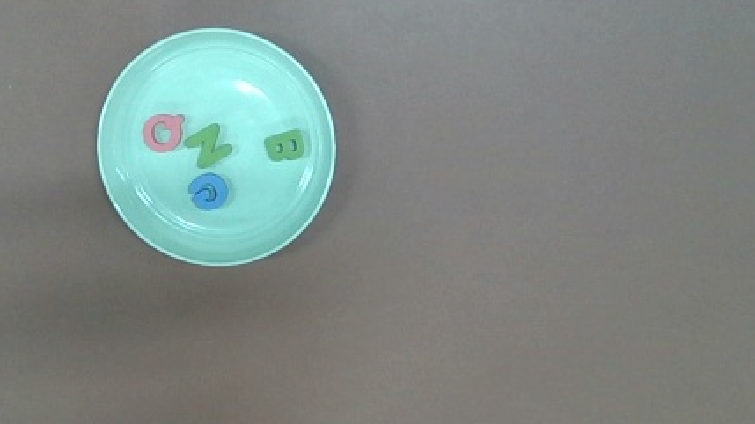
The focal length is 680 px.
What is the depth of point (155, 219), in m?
0.588
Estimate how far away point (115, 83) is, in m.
0.554
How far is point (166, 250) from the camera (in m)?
0.583
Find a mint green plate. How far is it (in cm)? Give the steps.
Position in the image: (215, 138)
Edge pixels: (131, 63), (299, 231)
Size in the image = √((299 − 131)² + (231 − 63)²) = 238 px
Actual size ≈ 19.7 cm
Distance from the camera = focal length × actual size ÷ size in the image = 680 × 19.7 ÷ 238 = 56.3 cm
